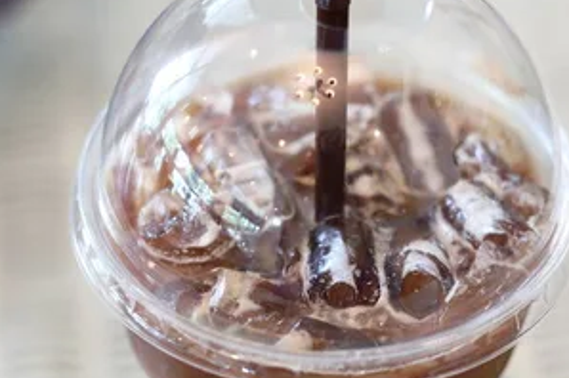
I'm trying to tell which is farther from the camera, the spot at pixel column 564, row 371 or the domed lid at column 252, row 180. the spot at pixel column 564, row 371
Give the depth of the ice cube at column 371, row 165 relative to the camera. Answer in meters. approx. 0.394 meters
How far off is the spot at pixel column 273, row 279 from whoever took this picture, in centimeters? approx. 37.0 centimeters
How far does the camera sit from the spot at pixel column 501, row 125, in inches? approx. 15.9 inches
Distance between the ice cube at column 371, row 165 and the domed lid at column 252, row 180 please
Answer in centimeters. approx. 2.6 centimeters
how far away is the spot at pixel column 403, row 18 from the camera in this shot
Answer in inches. approx. 15.8 inches
